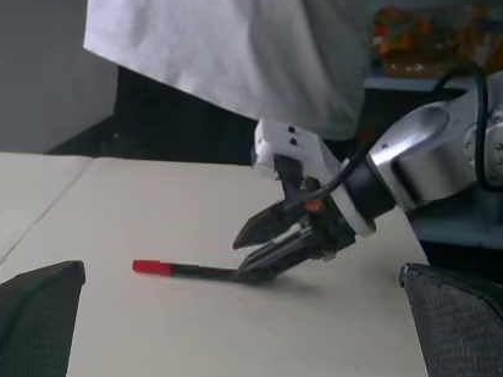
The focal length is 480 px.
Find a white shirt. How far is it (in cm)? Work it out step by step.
Pixel: (224, 20)
Edges: (84, 43), (368, 43)
Size in pixels = 368 − 84 = 284 px
True size ≈ 45.1 cm
Depth = focal length × true size ÷ size in pixels = 480 × 45.1 ÷ 284 = 76.2 cm
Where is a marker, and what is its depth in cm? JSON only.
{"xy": [193, 271], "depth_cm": 41.1}
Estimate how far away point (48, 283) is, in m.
0.082
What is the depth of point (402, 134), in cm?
33.8
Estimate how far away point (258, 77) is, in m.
0.718
